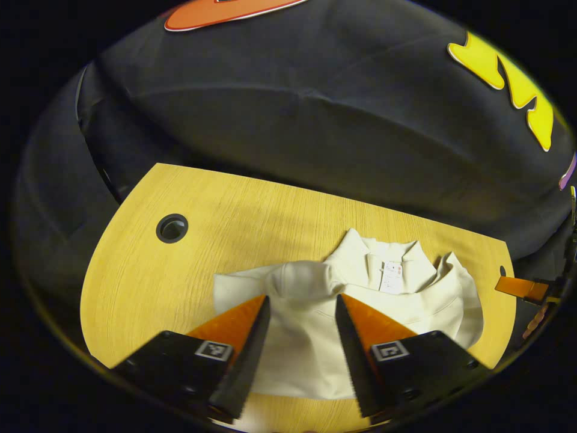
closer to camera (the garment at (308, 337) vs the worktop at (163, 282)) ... the garment
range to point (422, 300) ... 198 millimetres
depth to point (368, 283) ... 220 millimetres
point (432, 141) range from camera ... 192 millimetres
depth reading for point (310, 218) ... 282 millimetres
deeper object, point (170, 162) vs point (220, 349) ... point (170, 162)
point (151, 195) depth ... 276 millimetres
